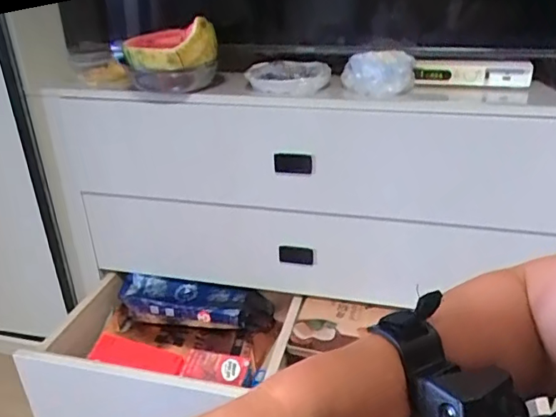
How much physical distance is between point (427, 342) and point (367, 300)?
81.2cm

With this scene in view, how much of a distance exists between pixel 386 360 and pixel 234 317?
0.84 meters

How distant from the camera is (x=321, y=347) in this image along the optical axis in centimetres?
100.3

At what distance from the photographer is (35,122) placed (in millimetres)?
1649

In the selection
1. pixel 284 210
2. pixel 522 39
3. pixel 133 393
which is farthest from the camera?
pixel 522 39

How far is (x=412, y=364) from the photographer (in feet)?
1.00

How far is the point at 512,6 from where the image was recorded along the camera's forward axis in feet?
5.06

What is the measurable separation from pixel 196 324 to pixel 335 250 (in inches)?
15.55

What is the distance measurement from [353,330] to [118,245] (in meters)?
0.64

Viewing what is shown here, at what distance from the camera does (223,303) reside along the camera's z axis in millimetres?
1151

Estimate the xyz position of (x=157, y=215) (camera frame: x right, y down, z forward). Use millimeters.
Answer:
(-287, 16, 1222)

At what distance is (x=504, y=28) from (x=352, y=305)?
3.252ft

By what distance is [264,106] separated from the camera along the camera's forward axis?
970 millimetres

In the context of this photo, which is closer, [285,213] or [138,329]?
[285,213]

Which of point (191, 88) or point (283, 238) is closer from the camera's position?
point (191, 88)

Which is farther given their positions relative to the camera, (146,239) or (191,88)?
(146,239)

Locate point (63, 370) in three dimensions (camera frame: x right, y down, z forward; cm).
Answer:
(-40.4, 30.6, 96.9)

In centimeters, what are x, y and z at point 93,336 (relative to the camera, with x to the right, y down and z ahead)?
(-41.6, 28.8, 115.5)

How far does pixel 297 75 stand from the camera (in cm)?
88.0

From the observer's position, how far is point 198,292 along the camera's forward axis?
1.19m

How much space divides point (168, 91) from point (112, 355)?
20.98 inches

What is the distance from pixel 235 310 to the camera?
3.638 ft

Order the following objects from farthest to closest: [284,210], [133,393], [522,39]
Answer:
1. [522,39]
2. [284,210]
3. [133,393]
